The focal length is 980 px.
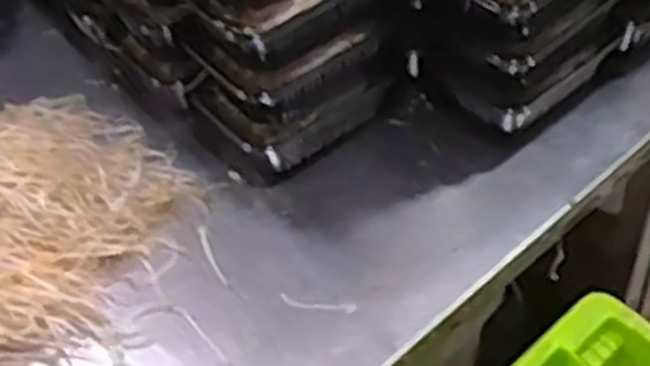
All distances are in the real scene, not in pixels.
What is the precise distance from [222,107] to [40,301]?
0.24 metres

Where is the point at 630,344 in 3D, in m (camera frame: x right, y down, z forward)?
(0.282, 0.151, 0.889)

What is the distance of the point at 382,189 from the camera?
92.1 centimetres

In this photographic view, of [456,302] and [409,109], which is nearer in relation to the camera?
[456,302]

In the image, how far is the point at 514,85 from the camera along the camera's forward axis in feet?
2.92

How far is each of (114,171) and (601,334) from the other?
464 mm

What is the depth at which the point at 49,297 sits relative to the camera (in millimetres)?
833

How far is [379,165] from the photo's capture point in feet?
3.08

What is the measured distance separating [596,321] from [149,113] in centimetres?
49.0

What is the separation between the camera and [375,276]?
2.831ft

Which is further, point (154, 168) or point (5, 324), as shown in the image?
point (154, 168)

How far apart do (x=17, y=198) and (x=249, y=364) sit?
243 millimetres

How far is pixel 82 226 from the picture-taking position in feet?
2.86

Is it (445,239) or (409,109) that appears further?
(409,109)

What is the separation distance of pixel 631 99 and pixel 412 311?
342 mm

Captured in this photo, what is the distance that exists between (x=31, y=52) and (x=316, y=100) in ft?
1.15

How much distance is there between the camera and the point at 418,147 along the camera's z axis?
0.95m

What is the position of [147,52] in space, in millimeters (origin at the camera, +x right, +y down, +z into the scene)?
(-170, -127, 970)

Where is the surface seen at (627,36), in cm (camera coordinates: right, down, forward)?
(31.2, -15.1, 97.7)

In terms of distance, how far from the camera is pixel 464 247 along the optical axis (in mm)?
866

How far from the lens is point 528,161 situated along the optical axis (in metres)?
0.93

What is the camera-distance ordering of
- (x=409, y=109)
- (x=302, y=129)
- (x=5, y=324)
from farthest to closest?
(x=409, y=109)
(x=302, y=129)
(x=5, y=324)

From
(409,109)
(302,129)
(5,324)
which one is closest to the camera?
(5,324)
